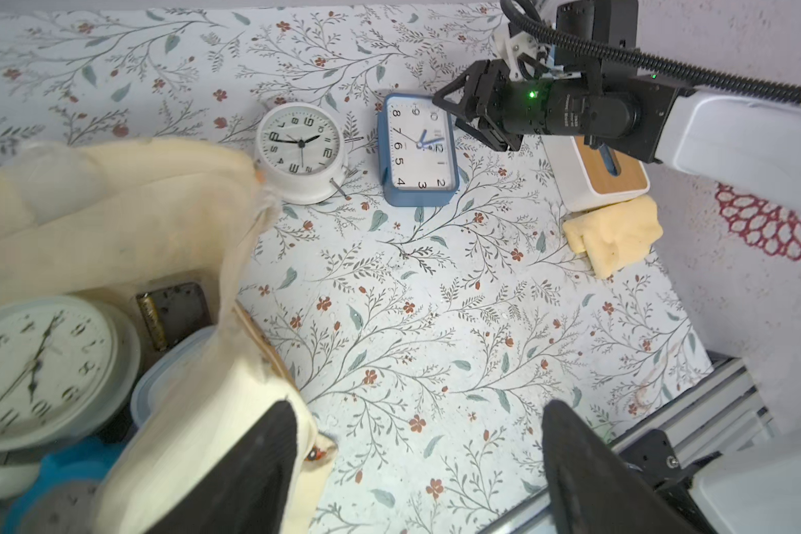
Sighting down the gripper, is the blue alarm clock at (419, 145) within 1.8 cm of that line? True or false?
false

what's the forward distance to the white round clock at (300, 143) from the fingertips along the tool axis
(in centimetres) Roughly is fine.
34

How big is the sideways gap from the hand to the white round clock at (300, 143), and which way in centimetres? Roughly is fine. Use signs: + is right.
-15

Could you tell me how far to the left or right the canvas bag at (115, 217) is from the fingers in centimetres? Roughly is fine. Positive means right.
-21

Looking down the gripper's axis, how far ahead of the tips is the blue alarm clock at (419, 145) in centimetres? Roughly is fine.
40

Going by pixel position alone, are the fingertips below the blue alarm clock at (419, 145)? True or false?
true

